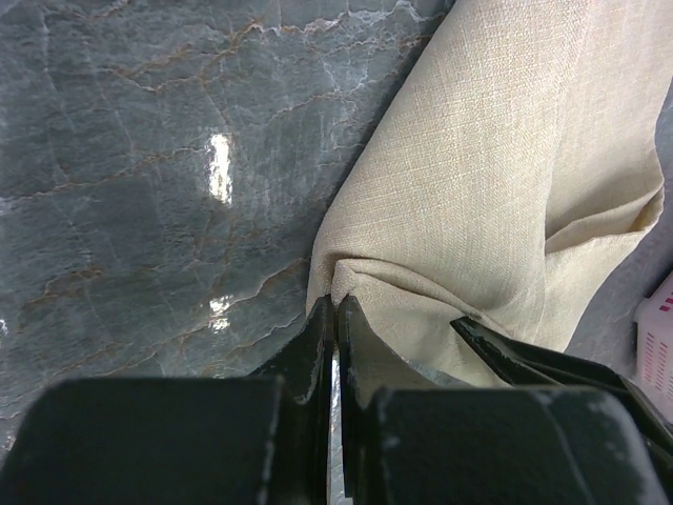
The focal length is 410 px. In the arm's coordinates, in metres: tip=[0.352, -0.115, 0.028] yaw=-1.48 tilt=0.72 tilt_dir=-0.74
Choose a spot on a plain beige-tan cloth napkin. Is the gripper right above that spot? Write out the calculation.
Plain beige-tan cloth napkin: pixel (503, 186)
Where the gripper would land: (315, 287)
Gap right in the image ≈ 0.072 m
Gap up in the image ≈ 0.036 m
Image right, in the arm's axes = (cos(yaw), sin(yaw)) = (cos(-1.48), sin(-1.48)) = (0.091, -0.996)
Image up, in the arm's axes = (-sin(yaw), cos(yaw)) = (0.996, 0.091)
Move = gap right × image right + gap up × image up = 0.072 × (0.091, -0.996) + 0.036 × (0.996, 0.091) = (0.042, -0.068) m
New position = tip + move = (0.352, -0.115) + (0.042, -0.068) = (0.394, -0.183) m
Length of the move = √(0.042² + (-0.068)²) = 0.080 m
Lined up (within 0.02 m)? 0.080 ≥ 0.02, so no
